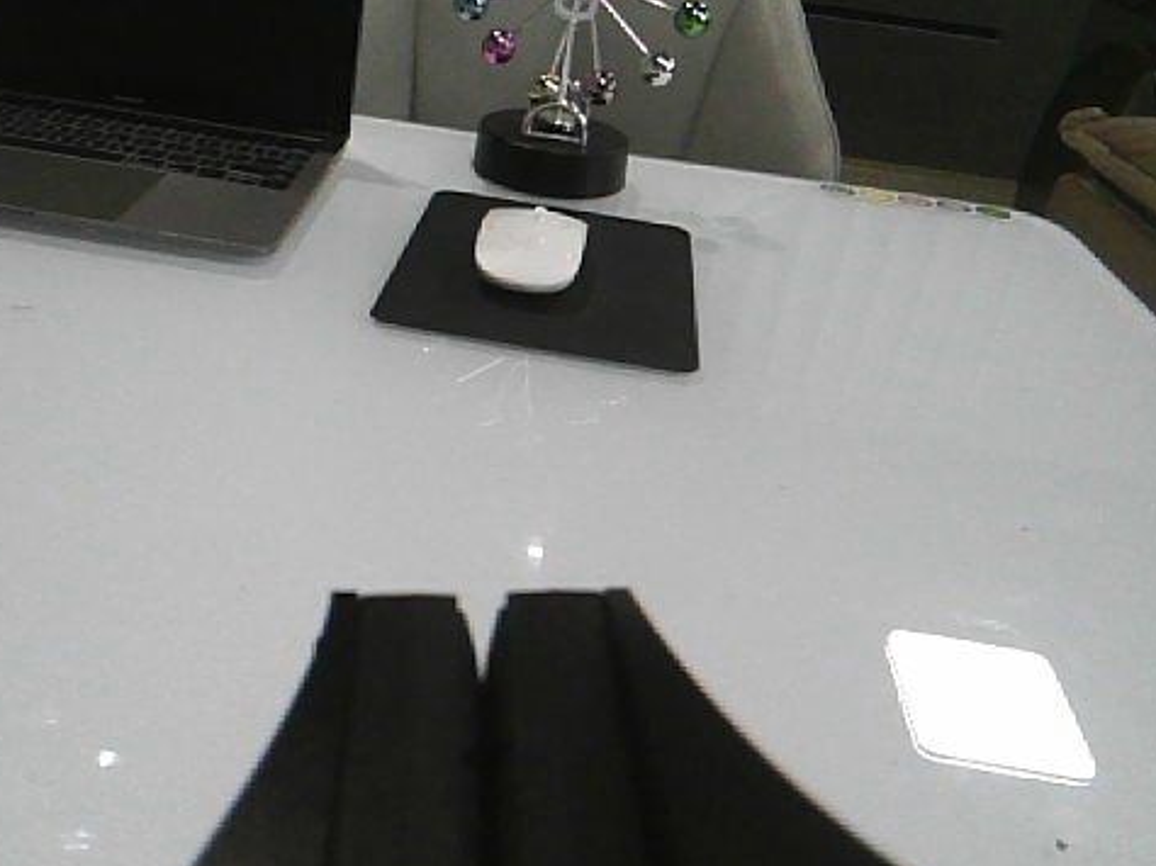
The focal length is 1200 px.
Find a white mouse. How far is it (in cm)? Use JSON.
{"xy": [526, 246], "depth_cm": 64.1}
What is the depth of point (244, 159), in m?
0.751
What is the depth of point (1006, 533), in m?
0.487
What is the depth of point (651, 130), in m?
1.032
